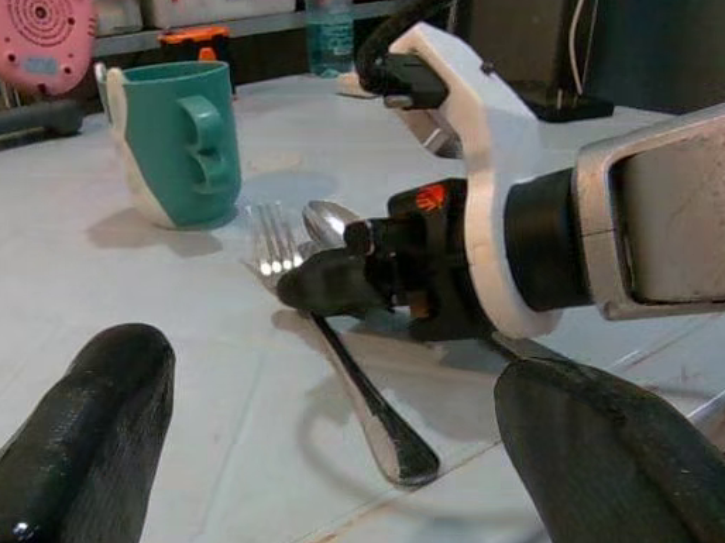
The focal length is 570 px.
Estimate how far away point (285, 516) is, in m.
0.183
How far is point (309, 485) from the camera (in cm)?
19.3
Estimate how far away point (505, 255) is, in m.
0.194
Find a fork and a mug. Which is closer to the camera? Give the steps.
Fork: pixel (405, 459), depth ≈ 19.8 cm
Mug: pixel (171, 113), depth ≈ 33.0 cm
Compare the depths: 19.8 < 33.0
Closer to the camera: fork
